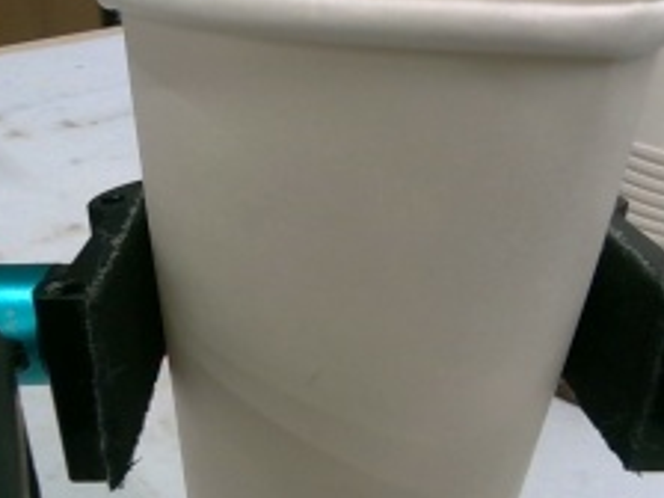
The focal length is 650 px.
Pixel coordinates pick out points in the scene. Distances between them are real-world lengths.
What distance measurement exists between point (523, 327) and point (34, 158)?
16.12 inches

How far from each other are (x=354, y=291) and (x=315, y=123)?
0.018 meters

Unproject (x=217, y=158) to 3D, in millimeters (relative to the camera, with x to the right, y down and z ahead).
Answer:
(-11, -9, 62)

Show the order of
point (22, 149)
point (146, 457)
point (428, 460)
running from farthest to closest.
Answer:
point (22, 149) → point (146, 457) → point (428, 460)

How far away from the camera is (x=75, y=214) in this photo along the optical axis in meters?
0.356

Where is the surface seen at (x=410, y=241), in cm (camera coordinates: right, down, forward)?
(0.7, -0.1, 6.1)

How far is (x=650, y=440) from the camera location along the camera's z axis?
82mm

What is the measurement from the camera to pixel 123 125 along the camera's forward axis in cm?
46.7

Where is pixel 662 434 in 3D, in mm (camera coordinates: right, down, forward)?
(41, 23, 81)

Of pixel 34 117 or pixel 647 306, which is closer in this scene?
pixel 647 306

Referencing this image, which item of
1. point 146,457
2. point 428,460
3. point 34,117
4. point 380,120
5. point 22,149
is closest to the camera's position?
point 380,120

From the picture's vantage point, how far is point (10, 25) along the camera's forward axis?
1759 mm

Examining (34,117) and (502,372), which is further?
(34,117)

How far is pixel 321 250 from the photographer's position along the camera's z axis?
6.2 cm

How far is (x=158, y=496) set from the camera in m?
0.212

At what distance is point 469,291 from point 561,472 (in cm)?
20.0

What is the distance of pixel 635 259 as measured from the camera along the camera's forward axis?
80mm

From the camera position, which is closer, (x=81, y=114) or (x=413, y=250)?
(x=413, y=250)

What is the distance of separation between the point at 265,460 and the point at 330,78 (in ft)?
0.162

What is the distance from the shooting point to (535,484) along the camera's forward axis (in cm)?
23.1

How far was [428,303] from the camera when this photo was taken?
65 mm

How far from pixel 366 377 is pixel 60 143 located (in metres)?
0.419
